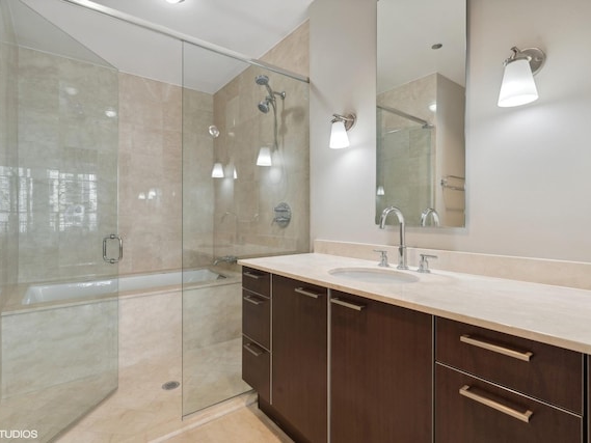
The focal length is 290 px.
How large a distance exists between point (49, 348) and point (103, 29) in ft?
7.72

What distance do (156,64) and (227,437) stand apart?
330 cm

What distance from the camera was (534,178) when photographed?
1242mm

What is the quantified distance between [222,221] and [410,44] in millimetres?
1517

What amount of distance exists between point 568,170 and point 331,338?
3.71 feet

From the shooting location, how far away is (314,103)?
91.0 inches

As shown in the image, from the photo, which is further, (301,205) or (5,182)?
(301,205)

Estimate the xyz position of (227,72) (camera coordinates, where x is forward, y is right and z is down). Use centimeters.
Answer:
(200, -46, -102)

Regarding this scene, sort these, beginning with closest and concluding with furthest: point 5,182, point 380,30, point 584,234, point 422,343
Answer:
1. point 422,343
2. point 584,234
3. point 5,182
4. point 380,30

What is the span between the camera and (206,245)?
6.12ft

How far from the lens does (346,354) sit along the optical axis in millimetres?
1205

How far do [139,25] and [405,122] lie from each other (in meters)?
1.59

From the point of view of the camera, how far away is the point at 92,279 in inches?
76.4

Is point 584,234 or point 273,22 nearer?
point 584,234

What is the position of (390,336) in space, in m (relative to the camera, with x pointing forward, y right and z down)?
(1.05, 0.33, 0.40)

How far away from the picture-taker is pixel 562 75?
45.8 inches

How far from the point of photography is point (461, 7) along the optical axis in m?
1.43

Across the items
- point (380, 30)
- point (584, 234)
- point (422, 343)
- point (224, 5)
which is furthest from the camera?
point (224, 5)

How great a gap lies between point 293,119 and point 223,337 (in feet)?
5.44

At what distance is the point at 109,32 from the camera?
236 cm

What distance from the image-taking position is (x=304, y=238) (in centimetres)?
230

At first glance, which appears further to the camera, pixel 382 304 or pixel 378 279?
pixel 378 279

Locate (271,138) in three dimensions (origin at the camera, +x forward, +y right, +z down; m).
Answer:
(2.14, -0.18, -0.61)
